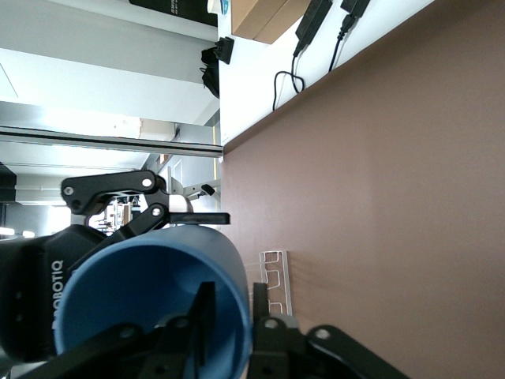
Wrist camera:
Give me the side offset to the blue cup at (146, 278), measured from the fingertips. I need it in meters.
Left: 0.052 m.
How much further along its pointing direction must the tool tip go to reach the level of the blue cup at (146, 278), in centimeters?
Around 1.6 cm.
